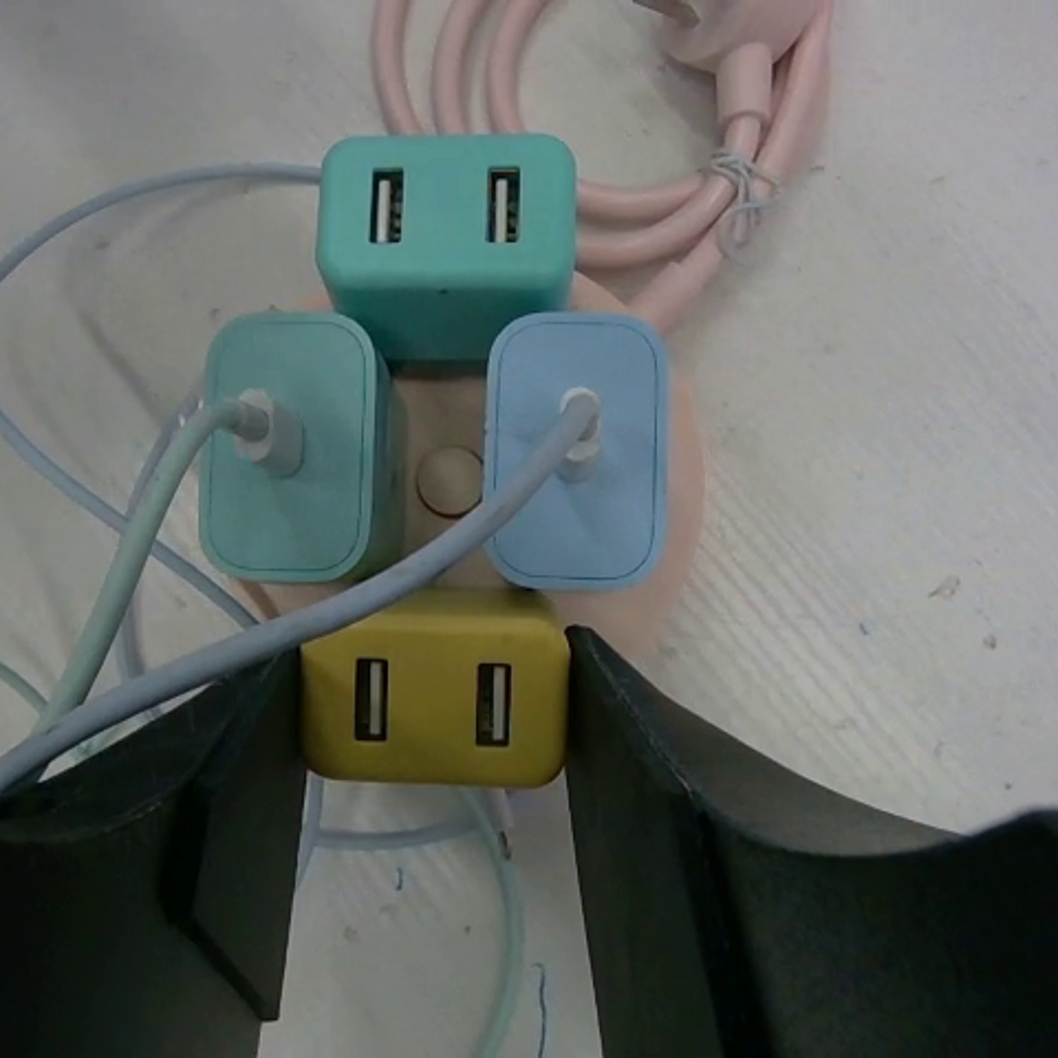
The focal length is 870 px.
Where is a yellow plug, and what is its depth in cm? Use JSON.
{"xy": [444, 688], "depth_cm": 12.7}
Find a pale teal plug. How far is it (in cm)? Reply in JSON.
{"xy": [318, 523], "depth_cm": 13.2}
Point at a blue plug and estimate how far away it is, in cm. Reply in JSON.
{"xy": [591, 530], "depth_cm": 12.9}
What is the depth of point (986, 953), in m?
0.037
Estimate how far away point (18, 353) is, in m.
0.225
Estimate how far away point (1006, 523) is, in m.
0.193
